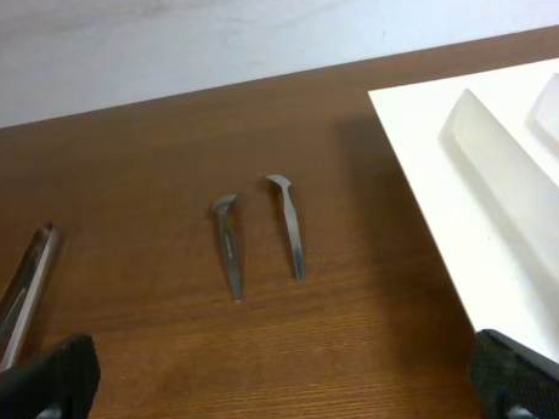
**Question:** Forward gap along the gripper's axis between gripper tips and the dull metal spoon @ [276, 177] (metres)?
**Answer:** Approximately 0.294 m

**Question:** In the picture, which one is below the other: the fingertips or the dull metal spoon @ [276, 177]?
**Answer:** The fingertips

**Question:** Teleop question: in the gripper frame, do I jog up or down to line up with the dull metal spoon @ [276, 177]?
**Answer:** Down

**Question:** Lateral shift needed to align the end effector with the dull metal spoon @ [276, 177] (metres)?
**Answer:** Left by 0.011 m

